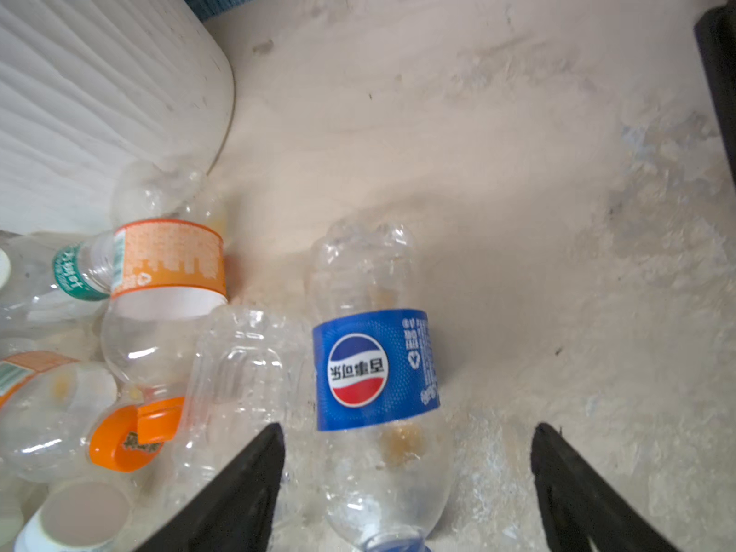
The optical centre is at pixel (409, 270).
Where does the bottle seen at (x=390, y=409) lie, in cm, relative to the point between the gripper's closed fingertips? Use camera axes x right, y down, z forward.
[-0.6, 0.0, 2.9]

